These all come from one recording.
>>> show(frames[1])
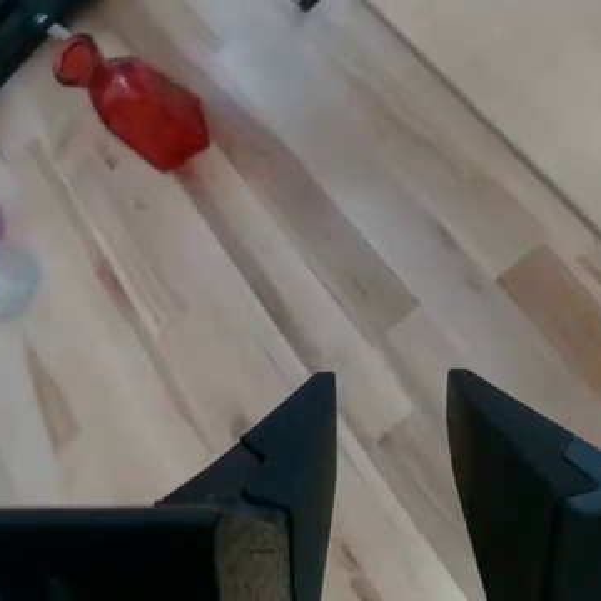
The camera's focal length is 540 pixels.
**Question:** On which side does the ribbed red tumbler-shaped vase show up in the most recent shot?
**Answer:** Left

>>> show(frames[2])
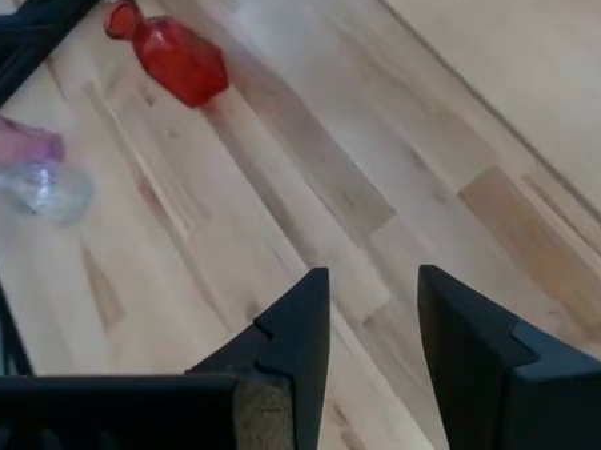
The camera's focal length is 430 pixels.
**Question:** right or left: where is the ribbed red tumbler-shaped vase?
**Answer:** Left

